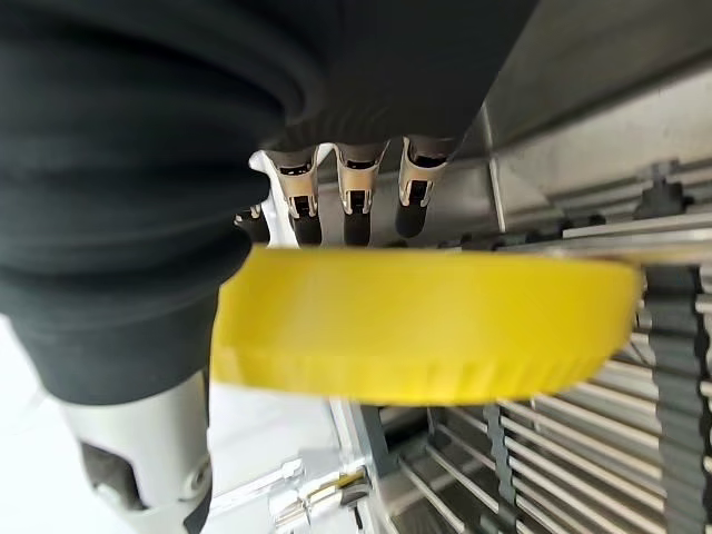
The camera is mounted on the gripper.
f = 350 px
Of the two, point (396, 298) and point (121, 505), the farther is point (396, 298).
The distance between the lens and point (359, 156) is 13.2 centimeters.
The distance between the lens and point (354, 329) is 12.4 centimeters.
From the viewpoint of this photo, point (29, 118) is 3.6 centimeters away.
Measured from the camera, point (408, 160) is 13.6 centimeters away.
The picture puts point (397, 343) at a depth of 12.2 centimeters.
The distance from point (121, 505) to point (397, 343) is 8.6 centimeters.
